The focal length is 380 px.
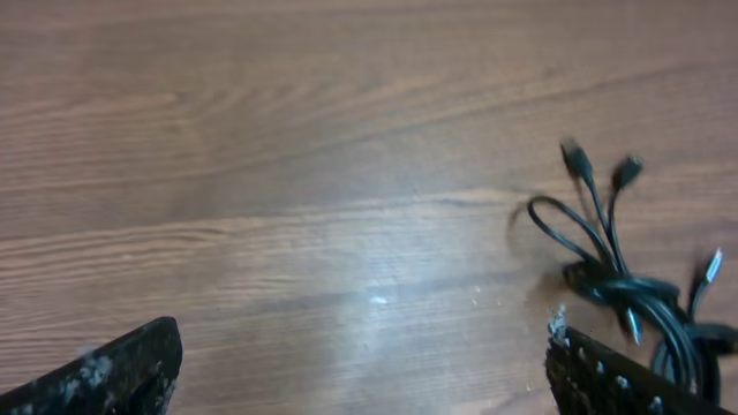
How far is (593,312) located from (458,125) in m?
0.196

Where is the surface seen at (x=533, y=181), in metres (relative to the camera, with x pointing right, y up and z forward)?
(0.147, 0.024, 0.337)

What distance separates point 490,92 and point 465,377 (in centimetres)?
25.8

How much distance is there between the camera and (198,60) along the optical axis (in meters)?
0.347

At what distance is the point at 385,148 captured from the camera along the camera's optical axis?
33.4cm

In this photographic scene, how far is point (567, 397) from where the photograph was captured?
0.087 meters

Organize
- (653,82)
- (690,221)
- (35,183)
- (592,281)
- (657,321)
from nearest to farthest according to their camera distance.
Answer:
1. (657,321)
2. (592,281)
3. (35,183)
4. (690,221)
5. (653,82)

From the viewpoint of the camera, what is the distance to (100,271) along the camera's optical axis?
0.919 ft

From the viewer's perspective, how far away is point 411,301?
0.293 metres

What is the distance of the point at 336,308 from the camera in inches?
11.29

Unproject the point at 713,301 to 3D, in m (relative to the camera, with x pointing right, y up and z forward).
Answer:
(0.291, -0.079, 0.316)

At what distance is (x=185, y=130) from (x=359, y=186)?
0.158m

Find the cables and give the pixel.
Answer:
(632, 291)

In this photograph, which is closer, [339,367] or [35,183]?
[339,367]

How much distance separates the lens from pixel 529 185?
33.5cm

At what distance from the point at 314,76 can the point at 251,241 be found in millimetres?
165

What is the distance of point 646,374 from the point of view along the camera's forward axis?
6.8cm

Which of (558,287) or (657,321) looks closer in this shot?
(657,321)
